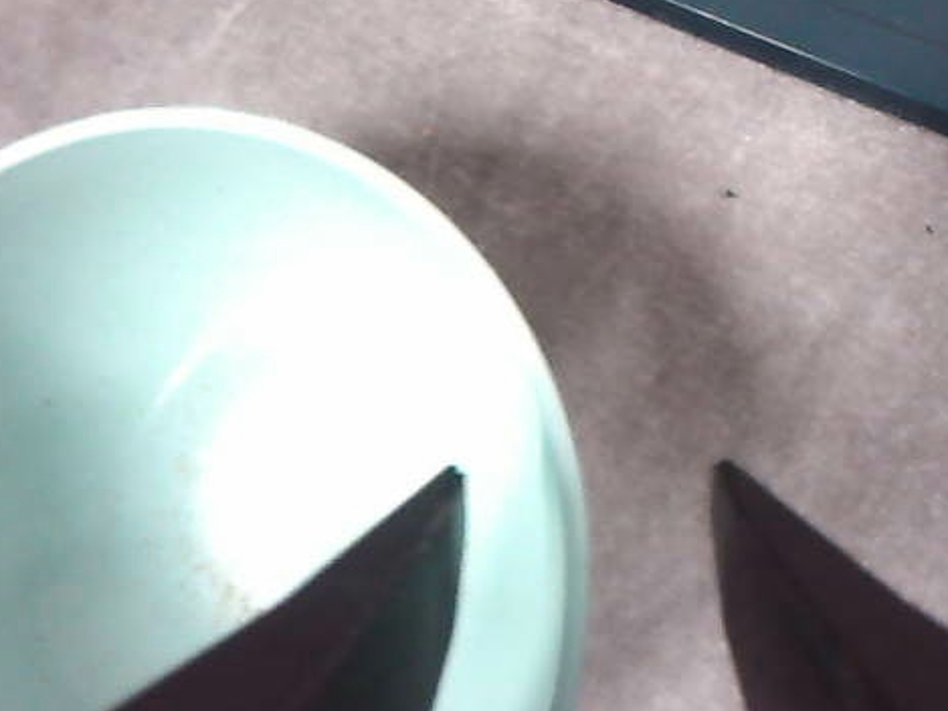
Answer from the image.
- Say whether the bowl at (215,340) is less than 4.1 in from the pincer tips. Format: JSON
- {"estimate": true}
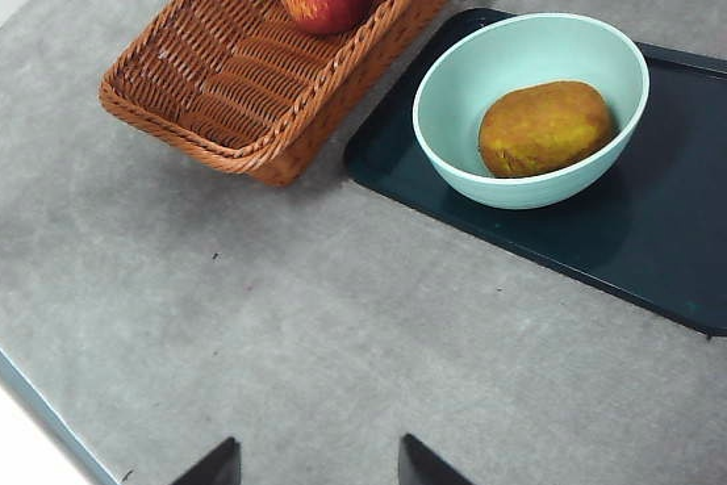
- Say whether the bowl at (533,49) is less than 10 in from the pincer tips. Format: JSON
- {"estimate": false}
